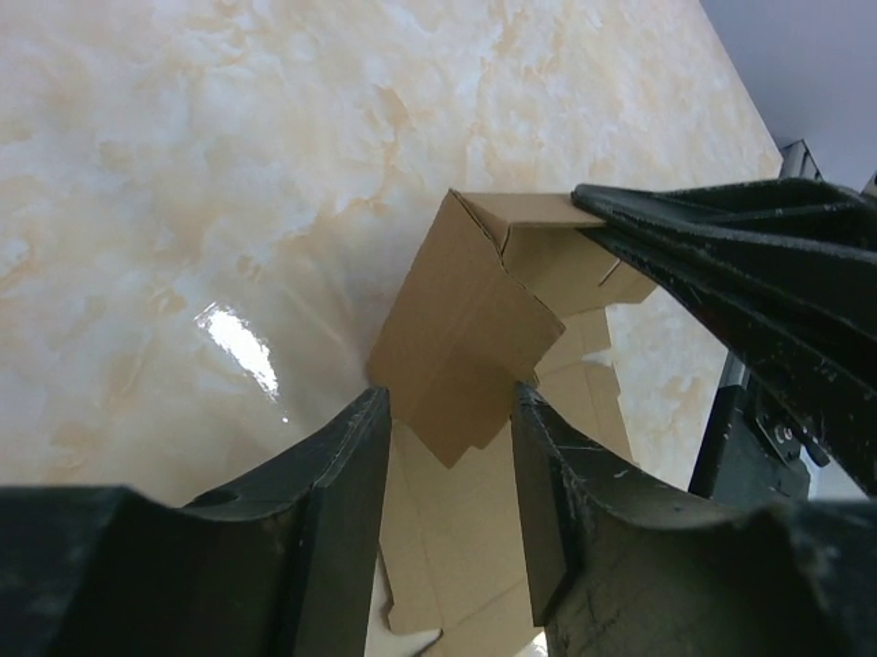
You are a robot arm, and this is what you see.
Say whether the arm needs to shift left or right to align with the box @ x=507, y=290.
Right.
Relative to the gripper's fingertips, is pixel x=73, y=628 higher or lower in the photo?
Lower.
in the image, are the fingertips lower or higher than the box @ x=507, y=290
Lower.
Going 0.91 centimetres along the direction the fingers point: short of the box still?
Yes.
